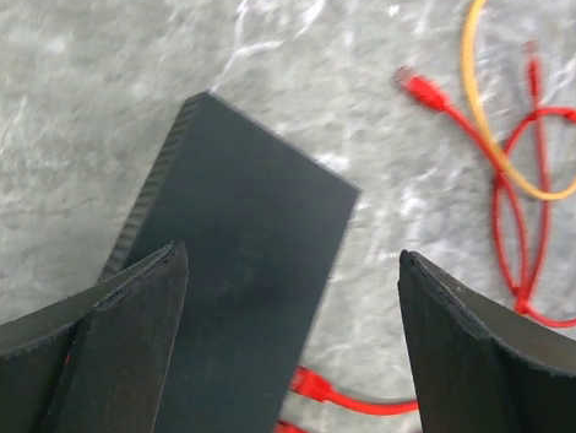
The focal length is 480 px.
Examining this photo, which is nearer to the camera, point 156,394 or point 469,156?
point 156,394

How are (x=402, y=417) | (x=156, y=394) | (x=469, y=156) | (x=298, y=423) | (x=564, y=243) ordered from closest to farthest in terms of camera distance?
(x=156, y=394), (x=298, y=423), (x=402, y=417), (x=469, y=156), (x=564, y=243)

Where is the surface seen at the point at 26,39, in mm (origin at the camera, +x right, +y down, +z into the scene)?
(-105, -71, 194)

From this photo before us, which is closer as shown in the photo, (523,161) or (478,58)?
(478,58)

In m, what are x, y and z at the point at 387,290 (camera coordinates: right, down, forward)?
(0.064, 0.046, 0.303)

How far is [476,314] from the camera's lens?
0.091 metres

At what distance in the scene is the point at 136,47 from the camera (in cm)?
21.7

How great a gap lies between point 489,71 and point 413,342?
0.979 ft

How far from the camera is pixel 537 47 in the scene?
39.4 centimetres

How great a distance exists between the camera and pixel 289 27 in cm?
26.0

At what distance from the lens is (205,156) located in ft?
0.684

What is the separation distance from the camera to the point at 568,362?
0.214 ft

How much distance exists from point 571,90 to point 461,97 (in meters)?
0.166

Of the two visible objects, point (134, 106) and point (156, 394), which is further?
point (134, 106)

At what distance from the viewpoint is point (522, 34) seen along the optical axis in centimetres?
38.3

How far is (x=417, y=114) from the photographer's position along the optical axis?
315 millimetres

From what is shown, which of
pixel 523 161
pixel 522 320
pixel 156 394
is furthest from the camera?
pixel 523 161

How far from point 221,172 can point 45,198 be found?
0.072 metres

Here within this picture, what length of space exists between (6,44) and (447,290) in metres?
0.188

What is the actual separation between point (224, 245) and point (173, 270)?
7.6 centimetres

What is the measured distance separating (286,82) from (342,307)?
0.133m

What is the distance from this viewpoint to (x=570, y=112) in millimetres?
414

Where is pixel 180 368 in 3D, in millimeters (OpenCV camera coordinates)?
(-45, 64, 206)
